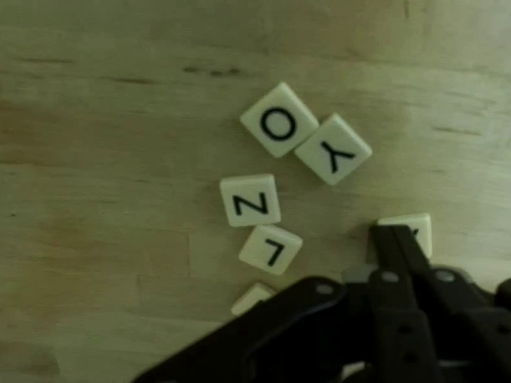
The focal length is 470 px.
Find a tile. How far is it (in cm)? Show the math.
Position in the image: (334, 152)
Edge pixels: (314, 172), (354, 131)
Apparent span = √((354 - 314)² + (172 - 131)²) = 57 px
True span ≈ 1.9 cm
Distance = focal length · true span / apparent span = 470 · 1.9 / 57 = 15.7 cm
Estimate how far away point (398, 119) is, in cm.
15.1
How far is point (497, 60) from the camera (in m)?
0.141
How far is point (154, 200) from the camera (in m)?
0.170
